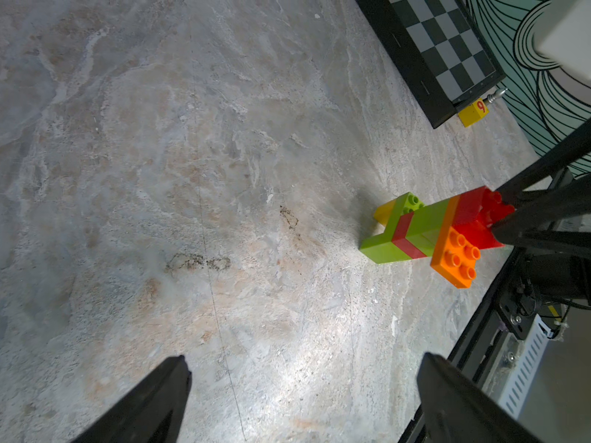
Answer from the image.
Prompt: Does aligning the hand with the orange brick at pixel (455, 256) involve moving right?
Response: yep

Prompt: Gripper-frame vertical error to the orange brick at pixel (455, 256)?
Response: down 2.3 cm

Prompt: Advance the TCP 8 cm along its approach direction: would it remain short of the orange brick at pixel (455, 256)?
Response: yep

